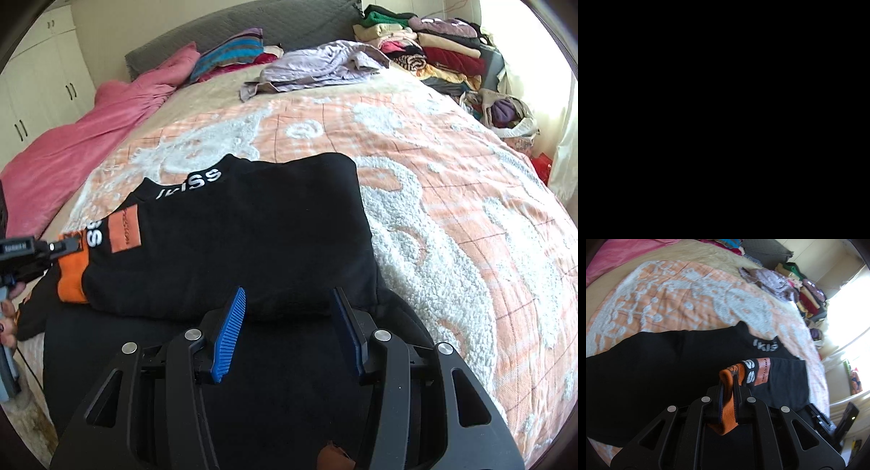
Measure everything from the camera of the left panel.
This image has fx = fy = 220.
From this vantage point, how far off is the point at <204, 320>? 3.4 in
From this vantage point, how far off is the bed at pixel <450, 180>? 8.0 in
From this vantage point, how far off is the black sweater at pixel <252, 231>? 7.5 in
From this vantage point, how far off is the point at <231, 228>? 7.7 in
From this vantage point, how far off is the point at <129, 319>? 5.8 in
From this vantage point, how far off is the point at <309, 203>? 7.3 in
